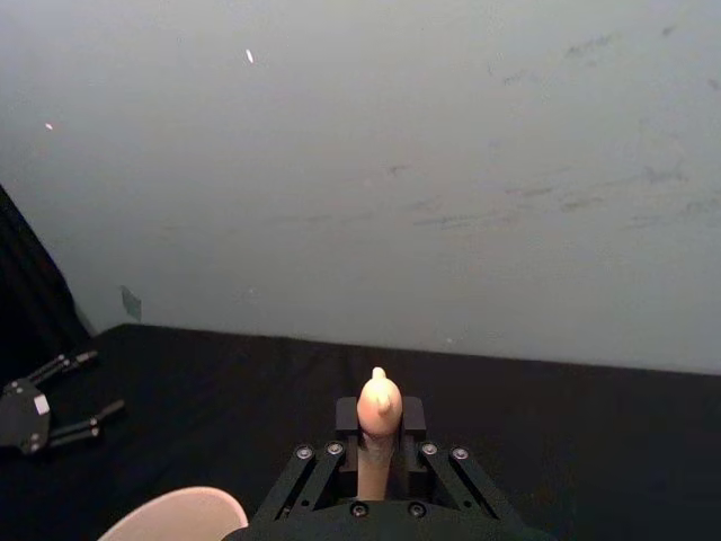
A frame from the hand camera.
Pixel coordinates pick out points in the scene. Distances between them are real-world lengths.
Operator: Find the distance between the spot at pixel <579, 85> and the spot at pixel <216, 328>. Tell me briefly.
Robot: Best guess: 0.609 metres.
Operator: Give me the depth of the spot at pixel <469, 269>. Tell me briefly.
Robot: The spot at pixel <469, 269> sits about 0.455 metres away.
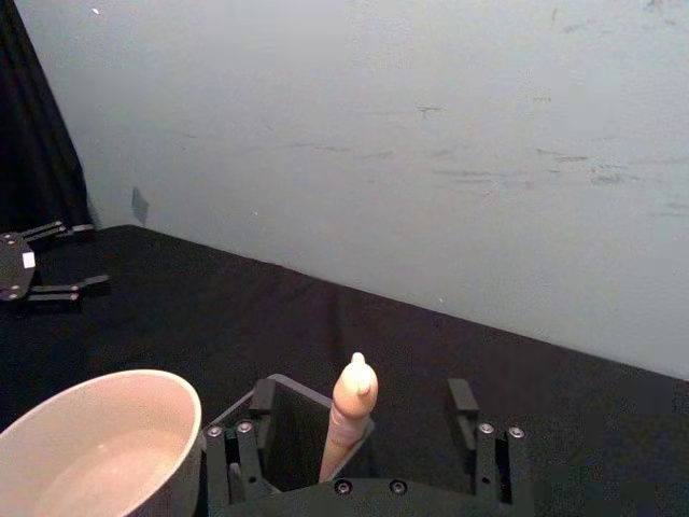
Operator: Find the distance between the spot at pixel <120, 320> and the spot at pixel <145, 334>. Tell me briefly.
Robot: Best guess: 0.060 metres.
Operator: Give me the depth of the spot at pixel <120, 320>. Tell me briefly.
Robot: The spot at pixel <120, 320> sits about 0.524 metres away.
